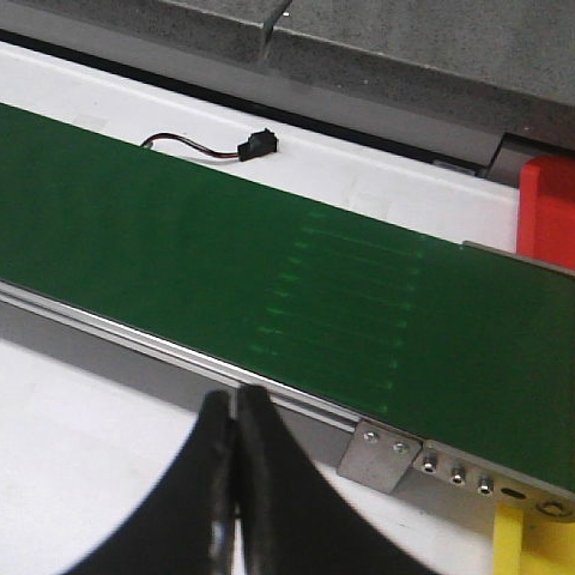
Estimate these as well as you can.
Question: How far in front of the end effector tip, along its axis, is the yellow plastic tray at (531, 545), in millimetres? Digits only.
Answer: 167

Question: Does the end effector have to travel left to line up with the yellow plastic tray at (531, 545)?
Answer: No

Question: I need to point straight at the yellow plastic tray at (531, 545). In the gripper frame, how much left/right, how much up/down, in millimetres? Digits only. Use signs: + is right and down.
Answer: [167, 193]

